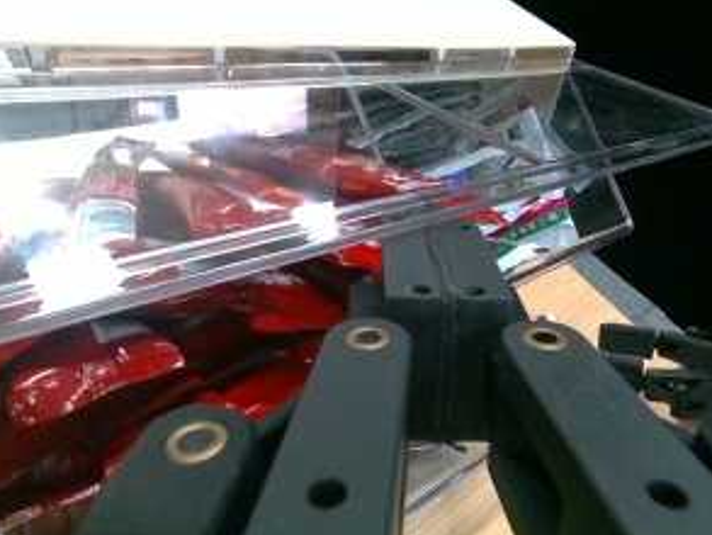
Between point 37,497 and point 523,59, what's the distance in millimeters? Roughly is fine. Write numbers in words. Two hundred thirty-four millimetres.
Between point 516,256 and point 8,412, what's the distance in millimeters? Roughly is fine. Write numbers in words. One hundred seventy-two millimetres.
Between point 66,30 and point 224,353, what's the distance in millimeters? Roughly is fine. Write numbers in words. Eighty-seven millimetres.
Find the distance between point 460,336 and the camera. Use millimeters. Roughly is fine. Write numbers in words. Eighty-eight millimetres.
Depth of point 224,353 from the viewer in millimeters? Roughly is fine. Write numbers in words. One hundred nineteen millimetres.
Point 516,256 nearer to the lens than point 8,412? No.
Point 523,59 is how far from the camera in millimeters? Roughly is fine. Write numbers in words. Two hundred thirty-four millimetres.
